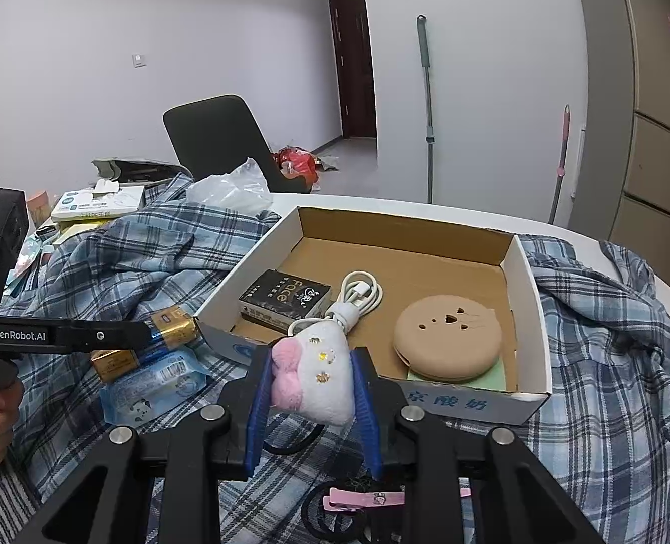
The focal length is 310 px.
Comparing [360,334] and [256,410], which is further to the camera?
[360,334]

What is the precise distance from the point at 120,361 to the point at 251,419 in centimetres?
15.7

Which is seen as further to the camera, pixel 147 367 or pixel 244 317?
pixel 244 317

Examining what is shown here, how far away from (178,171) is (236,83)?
6.690 ft

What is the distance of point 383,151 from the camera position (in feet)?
4.391

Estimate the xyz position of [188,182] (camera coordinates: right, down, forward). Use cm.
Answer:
(-24.8, -15.5, 46.8)

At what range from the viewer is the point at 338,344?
119 mm

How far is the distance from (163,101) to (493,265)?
6.560 ft

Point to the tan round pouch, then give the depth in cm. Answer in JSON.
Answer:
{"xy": [447, 344], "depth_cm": 19.4}

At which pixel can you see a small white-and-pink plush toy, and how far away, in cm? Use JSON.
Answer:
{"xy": [316, 376], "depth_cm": 10.7}

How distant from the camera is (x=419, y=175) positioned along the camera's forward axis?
52.17 inches

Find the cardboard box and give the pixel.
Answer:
(526, 391)

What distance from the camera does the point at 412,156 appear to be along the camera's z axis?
1.290 meters

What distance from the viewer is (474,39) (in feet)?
2.889

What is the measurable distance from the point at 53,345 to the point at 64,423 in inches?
4.68

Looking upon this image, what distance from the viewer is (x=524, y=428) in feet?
0.522

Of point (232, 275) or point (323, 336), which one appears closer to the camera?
point (323, 336)

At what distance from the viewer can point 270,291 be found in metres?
0.250

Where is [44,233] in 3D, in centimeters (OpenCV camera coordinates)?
(-48.3, -6.9, 34.1)

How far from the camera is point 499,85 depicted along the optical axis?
95.0 cm
